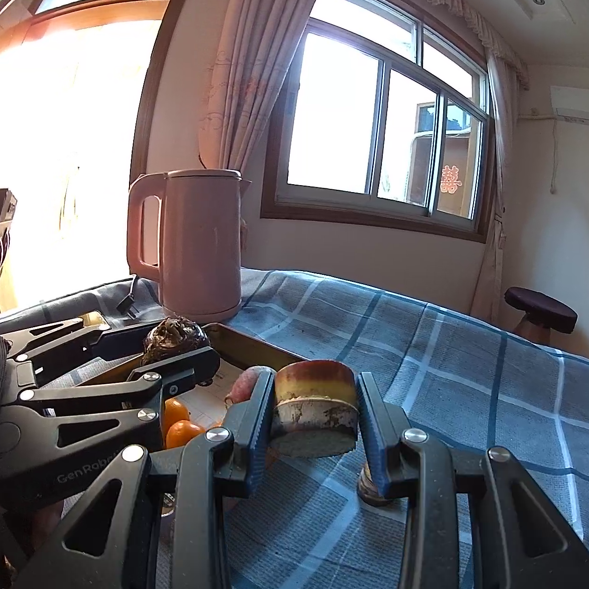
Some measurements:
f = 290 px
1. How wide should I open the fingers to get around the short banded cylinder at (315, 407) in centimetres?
Approximately 3.0 cm
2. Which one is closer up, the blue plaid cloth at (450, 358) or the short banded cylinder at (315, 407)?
The short banded cylinder
